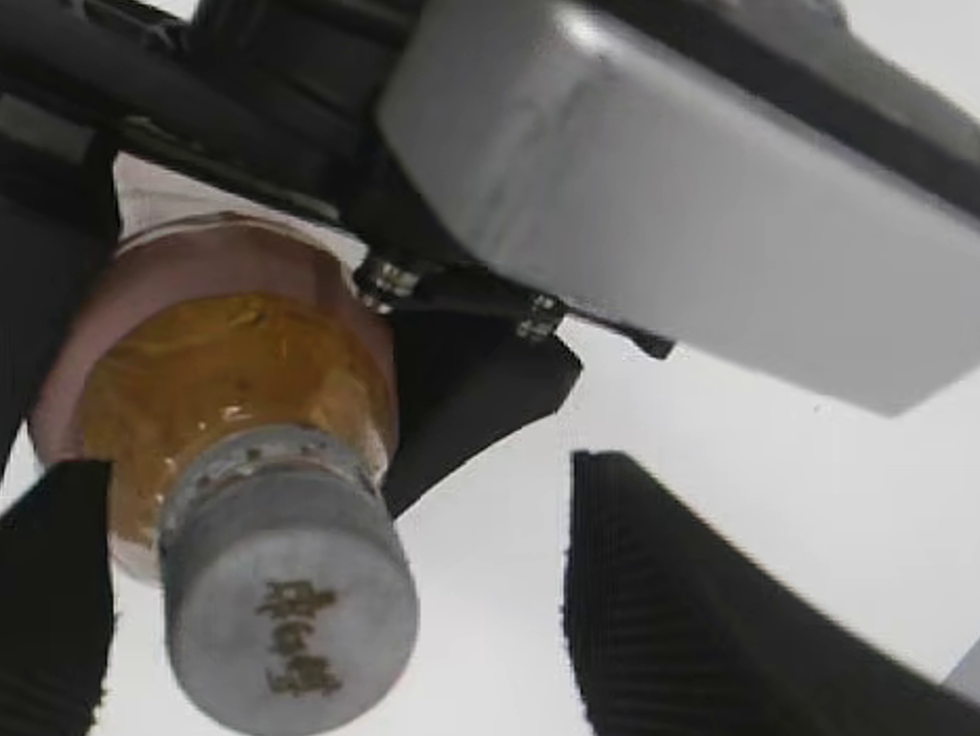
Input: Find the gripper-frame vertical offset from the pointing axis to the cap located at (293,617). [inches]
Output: Just 0.2 inches down.
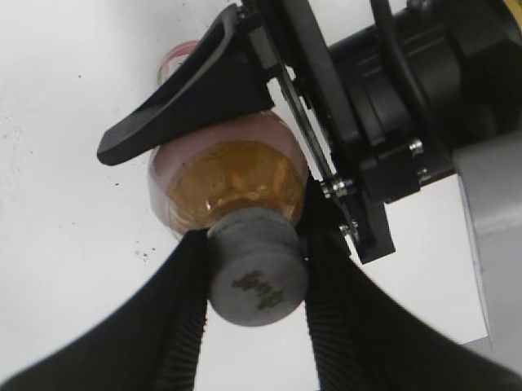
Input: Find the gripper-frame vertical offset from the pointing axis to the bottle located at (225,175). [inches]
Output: Just 0.8 inches up.
